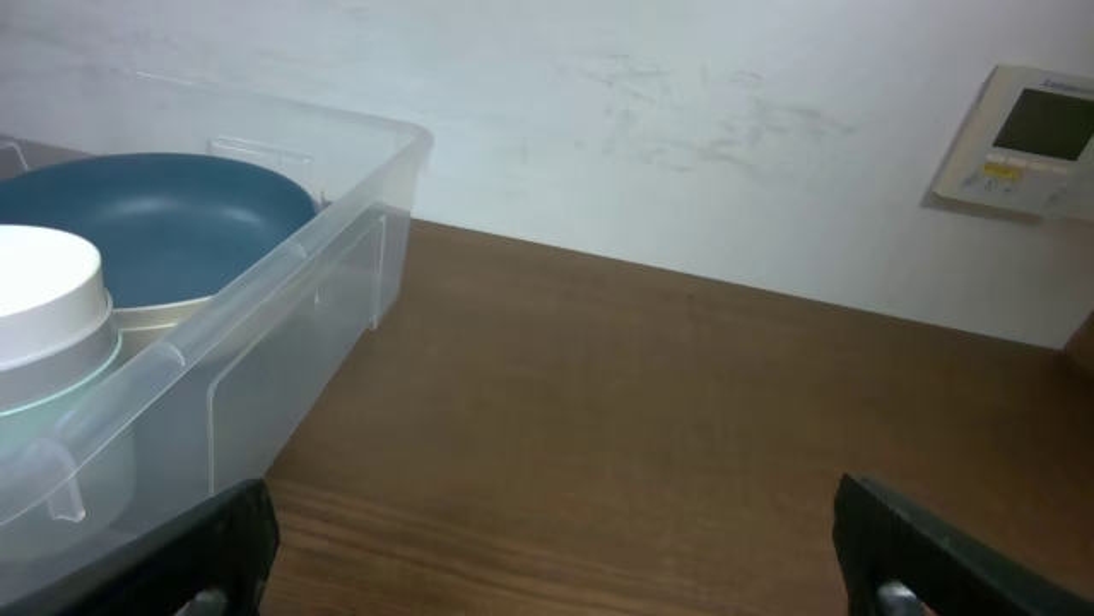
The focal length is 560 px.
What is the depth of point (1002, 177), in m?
0.543
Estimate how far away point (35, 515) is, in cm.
13.9
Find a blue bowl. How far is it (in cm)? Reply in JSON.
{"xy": [183, 214], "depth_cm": 42.9}
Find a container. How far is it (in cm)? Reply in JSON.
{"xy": [199, 409], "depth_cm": 20.4}
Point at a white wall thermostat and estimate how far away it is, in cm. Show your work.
Pixel: (1019, 154)
Opposite edges: (1008, 207), (1034, 69)
Size in pixels = √((1034 − 1008)² + (207 − 69)²) = 140 px
Real size ≈ 12.9 cm
Depth = focal length × real size ÷ size in pixels = 560 × 12.9 ÷ 140 = 51.6 cm
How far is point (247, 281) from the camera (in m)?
0.208
